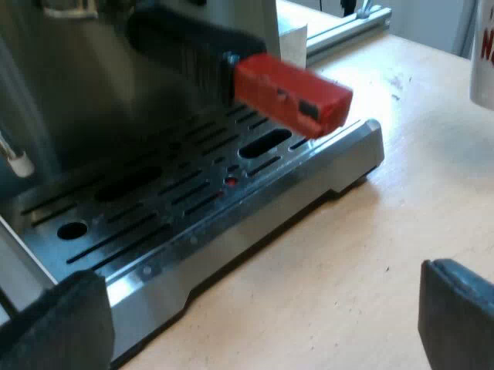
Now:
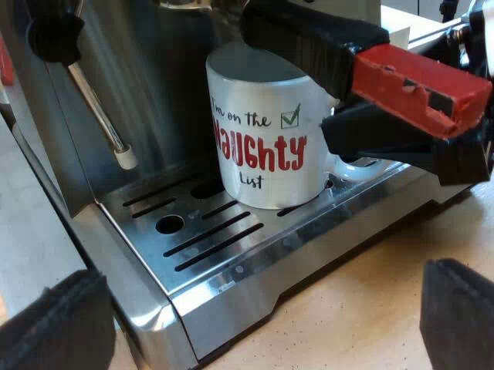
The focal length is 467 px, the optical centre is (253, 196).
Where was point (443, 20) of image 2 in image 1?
[344, 14]
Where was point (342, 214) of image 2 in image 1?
[246, 209]
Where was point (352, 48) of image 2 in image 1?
[230, 59]
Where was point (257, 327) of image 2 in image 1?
[170, 325]
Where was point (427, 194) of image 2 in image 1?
[325, 185]
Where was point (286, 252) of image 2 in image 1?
[194, 249]
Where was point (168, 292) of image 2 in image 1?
hidden
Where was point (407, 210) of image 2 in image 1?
[309, 199]
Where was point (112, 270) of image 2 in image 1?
[12, 282]
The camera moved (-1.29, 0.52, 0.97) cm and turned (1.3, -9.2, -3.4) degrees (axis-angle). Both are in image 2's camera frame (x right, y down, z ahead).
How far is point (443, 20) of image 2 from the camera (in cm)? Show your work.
Same point in image 1: (344, 14)
Lens distortion: small
Corrected for the turn = (344, 14) rotated by (-1.3, 9.2, 3.4) degrees = (435, 26)
Disparity in x = 435 - 443 = -8 px, too small to triangulate
Depth ≈ 111.0 cm
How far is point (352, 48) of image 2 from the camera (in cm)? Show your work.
Same point in image 1: (230, 59)
Lens distortion: small
Corrected for the turn = (230, 59) rotated by (-1.3, 9.2, 3.4) degrees = (313, 71)
Disparity in x = 313 - 352 = -39 px
Pixels from centre = 313 - 253 = 60 px
Depth = (focal length * move right - pixels from centre * move ahead) / disparity = (467 * (-1.29) - 60 * 0.97) / (-39) = (-602.43 - 58.2) / (-39) = -660.63 / (-39) = 16.9 cm
